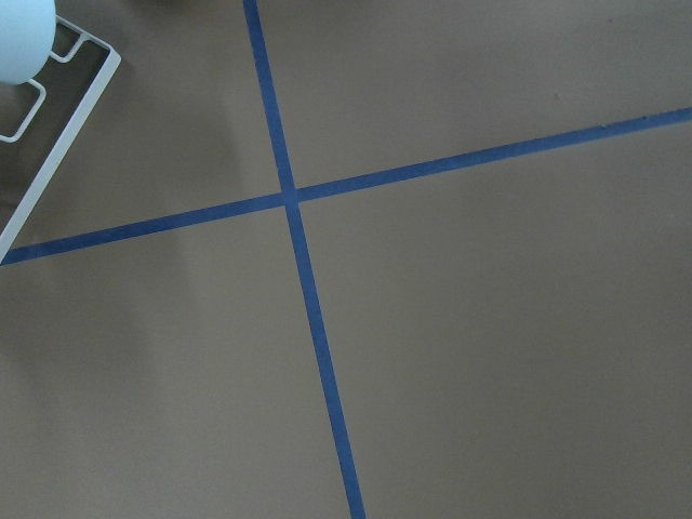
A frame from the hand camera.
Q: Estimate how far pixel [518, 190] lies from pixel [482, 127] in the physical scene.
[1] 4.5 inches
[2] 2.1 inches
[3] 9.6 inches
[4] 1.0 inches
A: 2
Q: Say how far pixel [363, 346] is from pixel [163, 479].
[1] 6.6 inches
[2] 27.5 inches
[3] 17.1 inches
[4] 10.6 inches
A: 1
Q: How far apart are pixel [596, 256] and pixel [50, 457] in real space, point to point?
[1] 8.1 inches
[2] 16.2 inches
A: 2
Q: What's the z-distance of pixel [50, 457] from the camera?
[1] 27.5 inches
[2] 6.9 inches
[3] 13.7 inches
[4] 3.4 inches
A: 3
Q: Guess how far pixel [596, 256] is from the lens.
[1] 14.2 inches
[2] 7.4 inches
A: 1
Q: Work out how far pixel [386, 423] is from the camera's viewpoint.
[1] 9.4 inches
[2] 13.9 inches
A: 2
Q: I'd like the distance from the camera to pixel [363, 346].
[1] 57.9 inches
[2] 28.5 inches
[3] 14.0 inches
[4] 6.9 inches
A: 3
